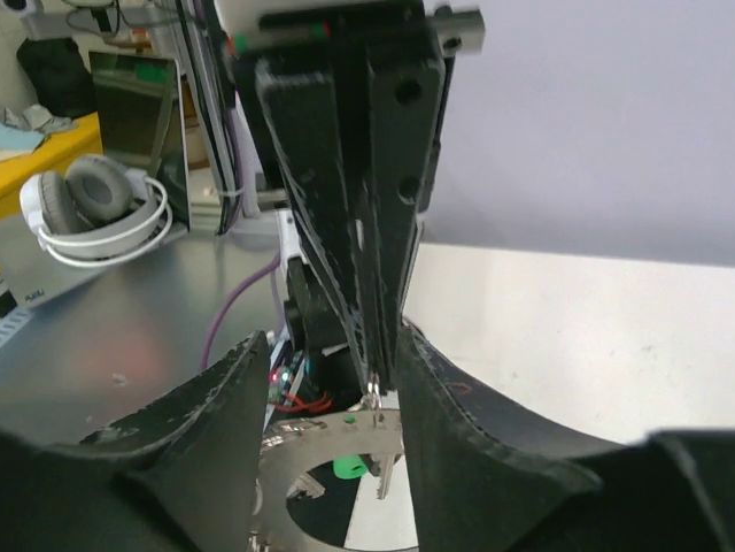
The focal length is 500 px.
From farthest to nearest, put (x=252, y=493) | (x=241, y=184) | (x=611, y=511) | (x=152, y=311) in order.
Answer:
(x=241, y=184)
(x=152, y=311)
(x=252, y=493)
(x=611, y=511)

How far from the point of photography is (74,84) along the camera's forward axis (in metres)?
2.43

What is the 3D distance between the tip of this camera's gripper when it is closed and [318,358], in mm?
320

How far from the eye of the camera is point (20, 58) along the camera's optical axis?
2.39m

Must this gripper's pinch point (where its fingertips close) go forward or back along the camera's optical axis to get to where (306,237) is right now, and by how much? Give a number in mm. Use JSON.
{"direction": "forward", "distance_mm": 43}

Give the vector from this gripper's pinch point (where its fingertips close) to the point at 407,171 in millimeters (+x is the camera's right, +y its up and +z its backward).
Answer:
(23, 53, -15)

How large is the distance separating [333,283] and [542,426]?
0.11m

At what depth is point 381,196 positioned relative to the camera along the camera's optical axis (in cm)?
16.8

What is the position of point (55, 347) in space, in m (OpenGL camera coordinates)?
(-0.370, -0.085, -0.563)

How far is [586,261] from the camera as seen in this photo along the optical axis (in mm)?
643

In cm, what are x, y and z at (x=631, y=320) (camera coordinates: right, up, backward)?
(28.6, -4.8, -55.5)

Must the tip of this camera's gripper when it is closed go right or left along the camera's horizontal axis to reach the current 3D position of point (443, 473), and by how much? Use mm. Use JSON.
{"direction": "right", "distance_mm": 24}

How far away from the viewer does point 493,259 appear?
0.66 m

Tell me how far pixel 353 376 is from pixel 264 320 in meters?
0.15

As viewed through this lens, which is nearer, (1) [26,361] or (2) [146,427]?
(2) [146,427]

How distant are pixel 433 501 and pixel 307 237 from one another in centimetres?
11.9

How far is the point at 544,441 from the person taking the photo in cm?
6.9

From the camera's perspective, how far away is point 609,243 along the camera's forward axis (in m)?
0.69

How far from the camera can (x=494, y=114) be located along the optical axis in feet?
2.06

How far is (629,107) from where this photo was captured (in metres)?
0.59

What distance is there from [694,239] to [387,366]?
2.068 ft

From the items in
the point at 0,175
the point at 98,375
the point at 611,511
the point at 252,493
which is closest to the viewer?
the point at 611,511

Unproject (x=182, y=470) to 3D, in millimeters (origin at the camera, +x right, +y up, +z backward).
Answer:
(-25, -26, -64)

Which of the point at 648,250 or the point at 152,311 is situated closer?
the point at 152,311

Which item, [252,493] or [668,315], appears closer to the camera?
[252,493]

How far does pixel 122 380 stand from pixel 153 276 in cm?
19.1

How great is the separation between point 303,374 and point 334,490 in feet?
0.43
